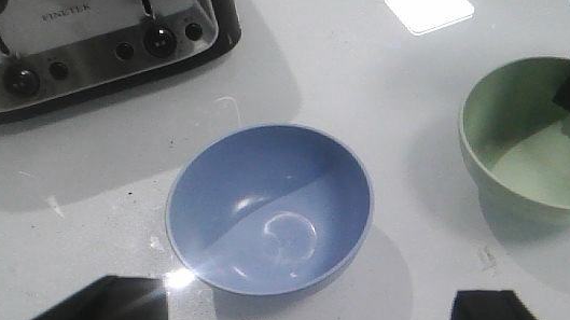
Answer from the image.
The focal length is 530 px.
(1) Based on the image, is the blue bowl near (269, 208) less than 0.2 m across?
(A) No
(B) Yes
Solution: (B) Yes
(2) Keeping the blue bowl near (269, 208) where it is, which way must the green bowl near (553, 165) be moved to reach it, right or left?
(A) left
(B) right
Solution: (A) left
